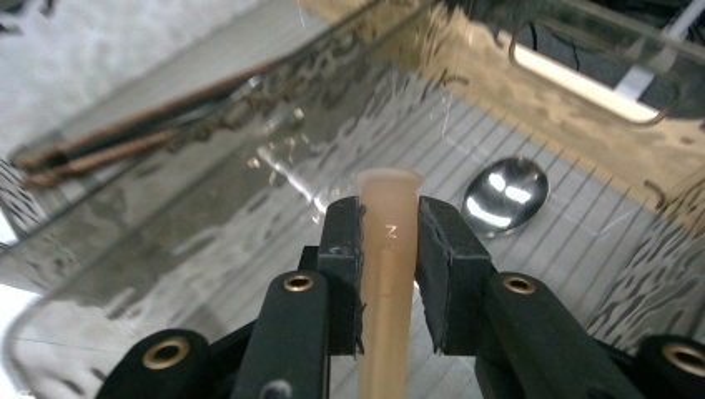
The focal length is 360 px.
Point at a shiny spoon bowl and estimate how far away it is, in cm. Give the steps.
Location: (506, 198)
Edges: (483, 170), (524, 219)
Apparent span = sqrt((524 - 483)^2 + (219 - 170)^2) = 64 px
True span ≈ 3.3 cm
Depth = focal length * true span / apparent span = 360 * 3.3 / 64 = 18.6 cm
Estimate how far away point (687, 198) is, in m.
0.186
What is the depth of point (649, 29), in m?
0.161
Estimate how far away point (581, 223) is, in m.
0.193
